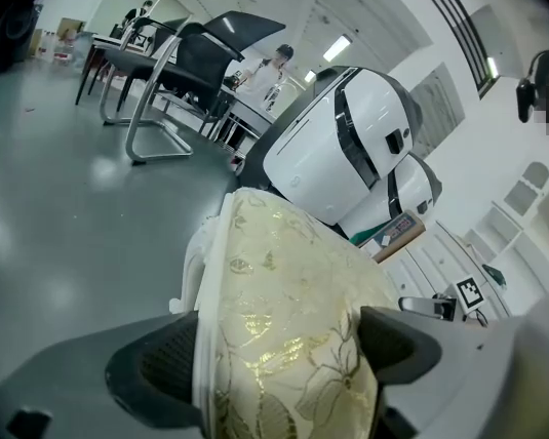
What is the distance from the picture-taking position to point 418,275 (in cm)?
53.8

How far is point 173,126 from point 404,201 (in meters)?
1.926

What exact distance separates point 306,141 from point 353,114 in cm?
24.6

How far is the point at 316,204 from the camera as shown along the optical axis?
0.793 m

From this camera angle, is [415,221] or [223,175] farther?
[223,175]

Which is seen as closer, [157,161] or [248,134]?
[157,161]

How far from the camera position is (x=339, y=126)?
1.973 feet

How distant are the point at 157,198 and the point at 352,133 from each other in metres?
0.888

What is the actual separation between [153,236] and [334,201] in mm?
832

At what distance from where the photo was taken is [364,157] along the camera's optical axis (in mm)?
659

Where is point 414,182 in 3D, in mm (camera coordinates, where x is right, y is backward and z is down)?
(966, -845, -283)

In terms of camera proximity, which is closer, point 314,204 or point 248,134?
point 314,204

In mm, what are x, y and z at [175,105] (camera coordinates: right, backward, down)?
(-1077, -1348, -1266)

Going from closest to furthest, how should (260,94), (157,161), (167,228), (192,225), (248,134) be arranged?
(167,228) → (192,225) → (157,161) → (260,94) → (248,134)

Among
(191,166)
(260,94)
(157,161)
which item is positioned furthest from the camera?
(260,94)

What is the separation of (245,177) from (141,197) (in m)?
0.609

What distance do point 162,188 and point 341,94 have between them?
3.137ft

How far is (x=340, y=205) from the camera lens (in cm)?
84.8

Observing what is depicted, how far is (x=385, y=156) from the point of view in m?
0.689

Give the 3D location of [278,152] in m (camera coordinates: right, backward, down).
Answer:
(0.020, -0.792, -0.357)

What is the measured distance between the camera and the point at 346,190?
77.3 cm

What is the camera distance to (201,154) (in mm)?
1107

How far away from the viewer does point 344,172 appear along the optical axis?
690 mm
